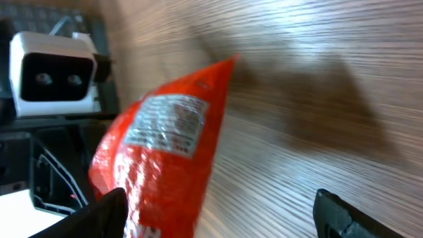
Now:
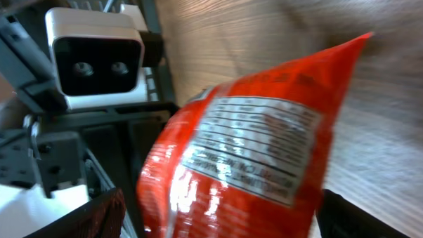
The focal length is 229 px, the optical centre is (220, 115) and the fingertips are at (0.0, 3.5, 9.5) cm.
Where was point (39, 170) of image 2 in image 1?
out of view
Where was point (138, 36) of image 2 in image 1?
[92, 56]
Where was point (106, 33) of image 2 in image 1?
[66, 52]
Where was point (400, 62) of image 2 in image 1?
[272, 89]
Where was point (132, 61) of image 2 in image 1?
[85, 75]
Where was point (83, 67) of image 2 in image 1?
[44, 78]
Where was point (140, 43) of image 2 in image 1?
[93, 61]
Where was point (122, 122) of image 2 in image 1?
[73, 125]
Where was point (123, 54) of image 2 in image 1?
[78, 69]
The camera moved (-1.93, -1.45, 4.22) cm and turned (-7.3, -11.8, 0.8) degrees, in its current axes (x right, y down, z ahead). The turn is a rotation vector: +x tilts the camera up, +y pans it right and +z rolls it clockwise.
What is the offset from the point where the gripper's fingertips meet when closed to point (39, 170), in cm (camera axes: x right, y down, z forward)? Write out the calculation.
In image 1: out of view, so can't triangulate
Depth ≈ 14.3 cm
Right of the camera ≈ -11.5 cm
Down from the camera ≈ 3.5 cm
Offset = (right, down, depth) − fingertips = (-11.5, 3.5, 14.3) − (0.0, 3.5, 9.5) = (-11.5, 0.0, 4.8) cm
Would closing now pinch that exact spot? no
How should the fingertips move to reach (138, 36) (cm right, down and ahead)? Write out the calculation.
In image 1: (92, 56)
Lens distortion: small
Corrected for the turn = (92, 56) rotated by (7.3, 11.8, -0.8) degrees = (144, 32)
Shift in x = 144 − 138 = 6 px, too small to triangulate
Depth ≈ 12.4 cm
Right of the camera = (x − centre x) × depth / focal length = (138 − 220) × 12.4 / 229 = -4.4 cm
Down from the camera = (y − centre y) × depth / focal length = (36 − 115) × 12.4 / 229 = -4.3 cm
Offset = (right, down, depth) − fingertips = (-4.4, -4.3, 12.4) − (0.0, 3.5, 9.5) = (-4.4, -7.8, 2.9) cm
Would closing now pinch that exact spot? no
